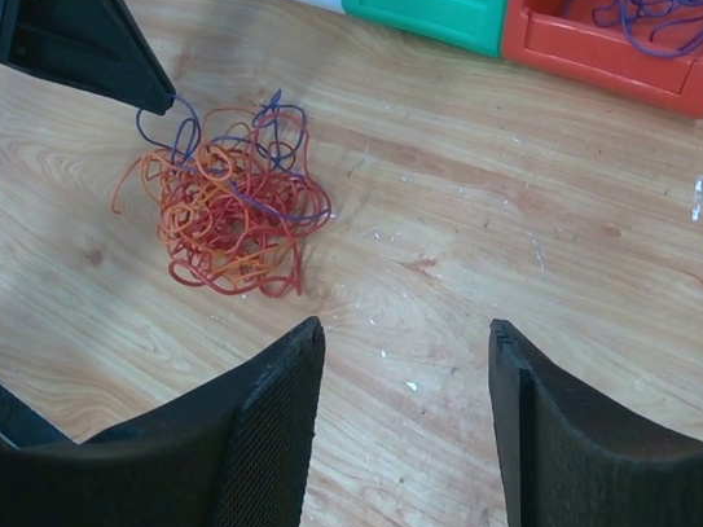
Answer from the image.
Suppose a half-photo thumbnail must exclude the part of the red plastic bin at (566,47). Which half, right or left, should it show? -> left
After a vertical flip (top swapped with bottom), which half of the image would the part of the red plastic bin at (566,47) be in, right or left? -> right
